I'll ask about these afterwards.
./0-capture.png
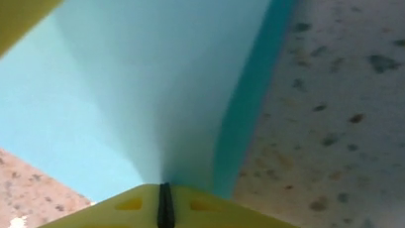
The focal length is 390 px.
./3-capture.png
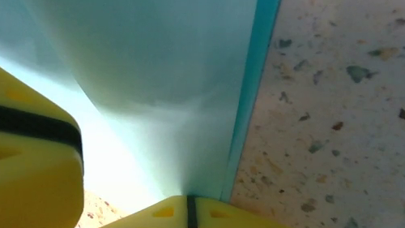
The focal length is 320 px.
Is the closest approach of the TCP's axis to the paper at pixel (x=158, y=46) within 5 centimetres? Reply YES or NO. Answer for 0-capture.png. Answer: YES
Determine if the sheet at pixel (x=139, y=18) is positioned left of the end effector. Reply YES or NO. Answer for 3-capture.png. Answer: YES
